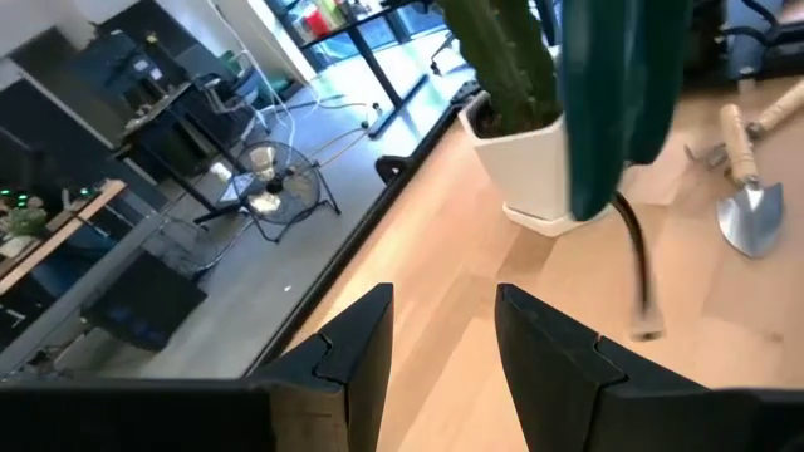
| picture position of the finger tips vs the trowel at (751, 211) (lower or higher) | lower |
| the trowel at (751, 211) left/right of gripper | right |
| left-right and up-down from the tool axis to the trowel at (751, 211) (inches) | right 11.1, down 1.8 |
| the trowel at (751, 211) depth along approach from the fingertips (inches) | 9.0 |
